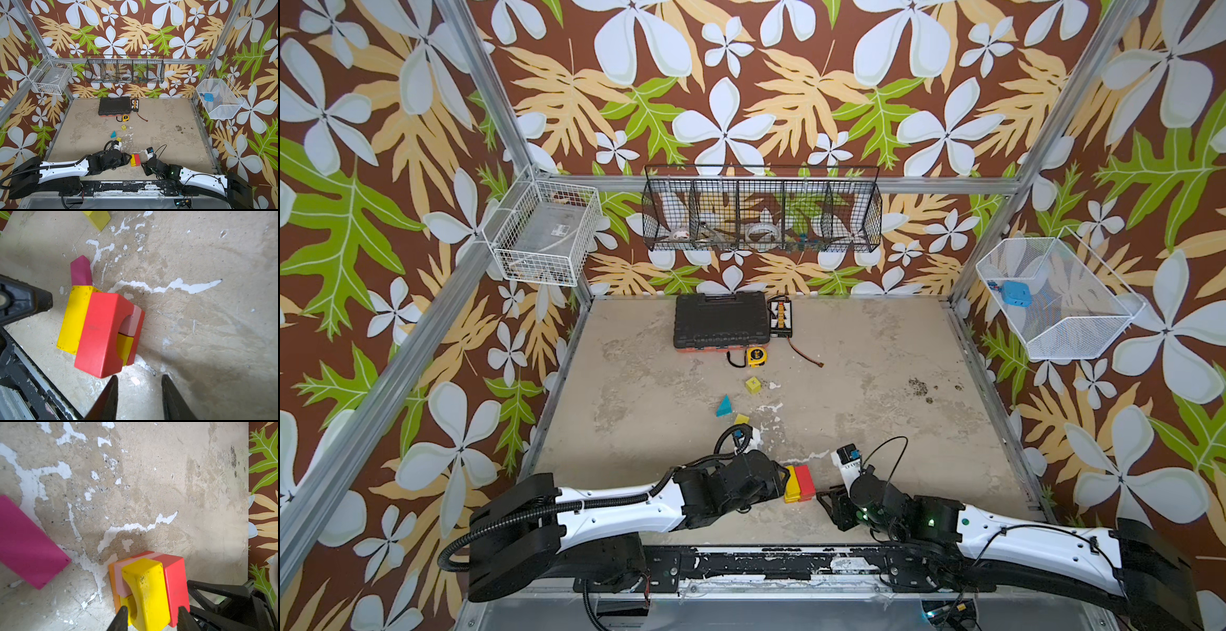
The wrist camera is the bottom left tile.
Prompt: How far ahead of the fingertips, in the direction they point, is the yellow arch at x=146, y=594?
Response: about 20mm

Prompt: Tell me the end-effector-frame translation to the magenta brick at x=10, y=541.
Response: left 95mm, up 44mm, forward 21mm

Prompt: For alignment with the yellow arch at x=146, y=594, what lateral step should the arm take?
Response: left 4mm

